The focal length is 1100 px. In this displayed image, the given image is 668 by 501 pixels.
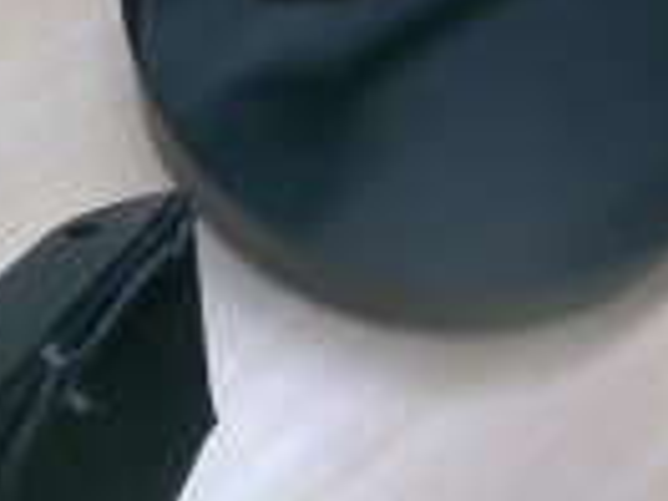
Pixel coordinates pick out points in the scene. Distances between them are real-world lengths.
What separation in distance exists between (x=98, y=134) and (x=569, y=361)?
4.62 inches

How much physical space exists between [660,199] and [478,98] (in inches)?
1.99

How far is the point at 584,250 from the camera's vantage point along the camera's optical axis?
252mm

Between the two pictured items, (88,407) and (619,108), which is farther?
(619,108)

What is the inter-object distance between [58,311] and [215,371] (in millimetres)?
159

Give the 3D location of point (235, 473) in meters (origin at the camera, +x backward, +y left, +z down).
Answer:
(-0.232, 0.019, 0.045)

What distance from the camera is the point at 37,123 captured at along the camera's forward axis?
0.257 m

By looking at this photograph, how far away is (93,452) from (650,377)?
184mm

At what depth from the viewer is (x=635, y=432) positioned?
238mm

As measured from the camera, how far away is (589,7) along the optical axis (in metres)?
0.275

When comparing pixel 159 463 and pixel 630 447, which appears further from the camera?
pixel 630 447

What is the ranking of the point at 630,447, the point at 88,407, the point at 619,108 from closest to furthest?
the point at 88,407 → the point at 630,447 → the point at 619,108

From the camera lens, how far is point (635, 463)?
235mm

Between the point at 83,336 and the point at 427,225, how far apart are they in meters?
0.176

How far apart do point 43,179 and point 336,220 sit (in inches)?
2.53

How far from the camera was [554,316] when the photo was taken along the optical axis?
0.795 feet

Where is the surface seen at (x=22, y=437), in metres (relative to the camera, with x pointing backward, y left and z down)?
(-0.072, 0.019, 0.011)

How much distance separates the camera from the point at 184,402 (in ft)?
0.323

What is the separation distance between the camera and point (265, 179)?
9.95 inches

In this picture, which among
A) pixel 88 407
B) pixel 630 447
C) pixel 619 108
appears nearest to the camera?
pixel 88 407

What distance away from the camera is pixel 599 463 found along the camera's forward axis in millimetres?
235

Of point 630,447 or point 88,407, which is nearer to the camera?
point 88,407

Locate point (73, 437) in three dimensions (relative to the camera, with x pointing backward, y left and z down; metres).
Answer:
(-0.079, 0.017, 0.012)
